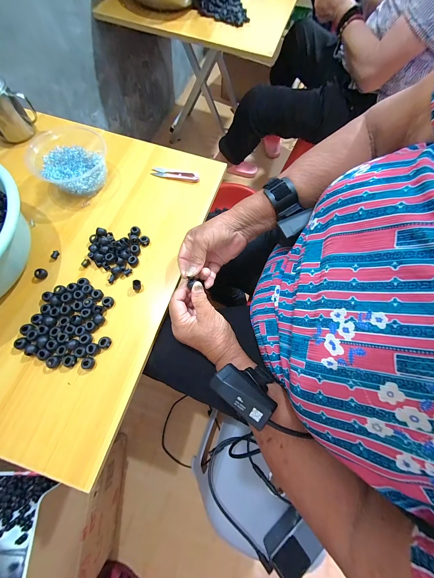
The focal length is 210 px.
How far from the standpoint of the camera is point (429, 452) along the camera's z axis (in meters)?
0.117

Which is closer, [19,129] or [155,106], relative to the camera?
[19,129]

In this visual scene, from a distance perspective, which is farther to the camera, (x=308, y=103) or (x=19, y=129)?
(x=308, y=103)

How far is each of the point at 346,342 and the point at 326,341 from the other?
0.015 m

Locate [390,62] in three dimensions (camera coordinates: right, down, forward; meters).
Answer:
(0.454, -0.593, 0.560)

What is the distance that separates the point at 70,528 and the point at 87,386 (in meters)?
0.373

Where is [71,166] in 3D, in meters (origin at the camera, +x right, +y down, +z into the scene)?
(-0.280, -0.235, 0.411)

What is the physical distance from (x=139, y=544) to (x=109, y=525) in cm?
13.2

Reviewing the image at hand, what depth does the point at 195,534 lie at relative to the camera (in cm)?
68.7

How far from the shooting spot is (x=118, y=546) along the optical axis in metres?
0.642

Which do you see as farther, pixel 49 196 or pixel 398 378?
pixel 49 196

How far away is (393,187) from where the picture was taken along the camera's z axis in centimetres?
16.6

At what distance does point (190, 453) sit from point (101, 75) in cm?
138.6

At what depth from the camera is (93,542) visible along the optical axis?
538mm

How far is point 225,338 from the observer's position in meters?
0.297

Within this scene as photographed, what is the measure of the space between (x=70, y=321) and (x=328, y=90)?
3.263 feet

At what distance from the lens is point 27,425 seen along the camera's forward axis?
294 millimetres

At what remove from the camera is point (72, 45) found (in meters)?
0.646

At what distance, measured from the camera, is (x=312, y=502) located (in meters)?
0.199

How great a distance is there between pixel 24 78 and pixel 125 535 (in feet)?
4.365

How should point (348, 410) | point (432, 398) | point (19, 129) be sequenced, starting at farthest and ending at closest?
point (19, 129)
point (348, 410)
point (432, 398)

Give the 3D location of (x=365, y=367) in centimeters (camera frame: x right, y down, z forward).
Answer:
(10.6, 5.6, 15.4)

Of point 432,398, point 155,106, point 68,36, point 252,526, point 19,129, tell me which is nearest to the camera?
point 432,398
